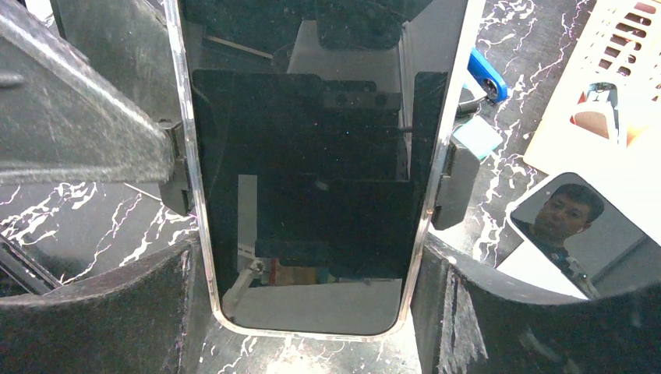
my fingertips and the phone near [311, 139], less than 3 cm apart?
no
